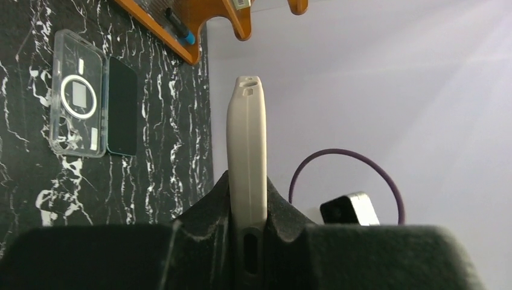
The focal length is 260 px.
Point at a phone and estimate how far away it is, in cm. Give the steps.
Position in the image: (121, 116)
Opposite edges: (121, 154), (123, 63)
Apparent size = √((123 - 121)² + (154 - 63)²) = 91 px
True size ≈ 14.5 cm
Depth = focal length · true size / apparent size = 260 · 14.5 / 91 = 41.4 cm
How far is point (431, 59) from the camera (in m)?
0.709
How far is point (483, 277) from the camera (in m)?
0.663
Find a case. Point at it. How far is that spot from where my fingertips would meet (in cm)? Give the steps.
Where the fingertips would meet: pixel (247, 178), depth ≈ 14.9 cm
Case: pixel (80, 67), depth ≈ 33.4 cm
Forward = object depth - fingertip depth = 33.4 - 14.9 = 18.5 cm
Right of the fingertips ≈ -21.8 cm
Down from the fingertips ≈ -12.1 cm
Straight-line distance = √(forward² + right² + down²) = √(18.5² + (-21.8)² + (-12.1)²) = 31.0 cm
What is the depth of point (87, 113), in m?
0.340
